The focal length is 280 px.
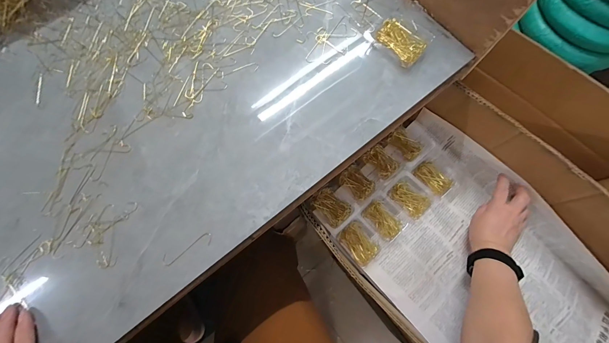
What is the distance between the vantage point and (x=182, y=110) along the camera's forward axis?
39.1 cm

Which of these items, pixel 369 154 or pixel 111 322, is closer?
pixel 111 322

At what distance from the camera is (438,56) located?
1.343 ft

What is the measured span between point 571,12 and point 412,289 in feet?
4.108

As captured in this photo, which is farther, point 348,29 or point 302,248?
point 302,248

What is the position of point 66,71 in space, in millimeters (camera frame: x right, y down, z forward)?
(-357, -150, 415)

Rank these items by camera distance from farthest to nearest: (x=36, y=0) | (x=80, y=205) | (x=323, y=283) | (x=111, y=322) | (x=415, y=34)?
1. (x=323, y=283)
2. (x=36, y=0)
3. (x=415, y=34)
4. (x=80, y=205)
5. (x=111, y=322)

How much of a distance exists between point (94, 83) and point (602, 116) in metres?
1.211

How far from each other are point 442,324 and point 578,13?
4.142 ft

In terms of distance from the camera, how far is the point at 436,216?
554 mm

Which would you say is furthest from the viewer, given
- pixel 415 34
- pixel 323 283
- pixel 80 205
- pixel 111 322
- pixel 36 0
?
pixel 323 283

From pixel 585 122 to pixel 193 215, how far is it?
1.102 meters

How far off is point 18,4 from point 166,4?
0.746 feet

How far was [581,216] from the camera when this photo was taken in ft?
1.727

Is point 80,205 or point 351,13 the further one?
point 351,13

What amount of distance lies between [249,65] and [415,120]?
0.390 m

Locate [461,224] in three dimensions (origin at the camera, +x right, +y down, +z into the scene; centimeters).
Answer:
(31.2, 10.4, 55.0)

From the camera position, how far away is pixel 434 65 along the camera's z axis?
0.405 m

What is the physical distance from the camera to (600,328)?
485mm

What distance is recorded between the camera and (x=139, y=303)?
0.324 m

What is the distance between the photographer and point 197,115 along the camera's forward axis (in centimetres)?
39.2

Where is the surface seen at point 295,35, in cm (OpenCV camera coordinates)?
(-1.4, -20.7, 42.4)

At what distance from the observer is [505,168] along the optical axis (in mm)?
509
